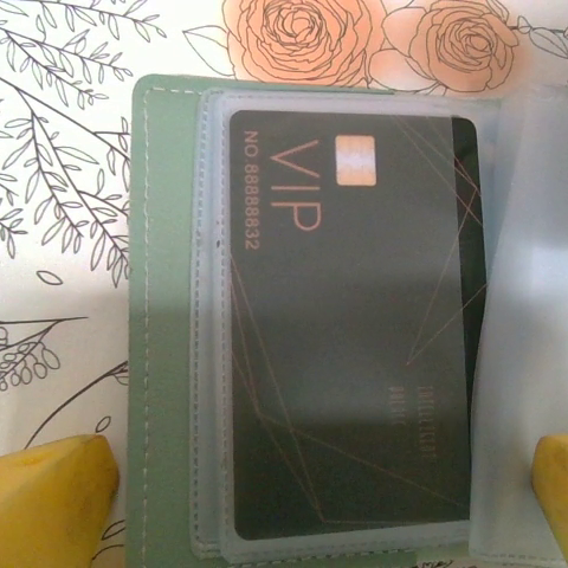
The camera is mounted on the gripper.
What's the straight-line gap from fingertip to the open card holder at [163, 356], in inches?
roughly 1.6 inches
